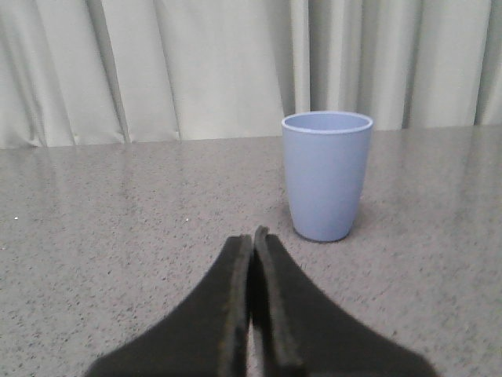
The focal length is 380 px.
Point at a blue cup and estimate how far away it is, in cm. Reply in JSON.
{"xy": [326, 143], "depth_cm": 30.3}
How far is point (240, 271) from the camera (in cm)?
9.4
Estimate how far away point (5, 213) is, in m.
0.432
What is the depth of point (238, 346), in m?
0.071
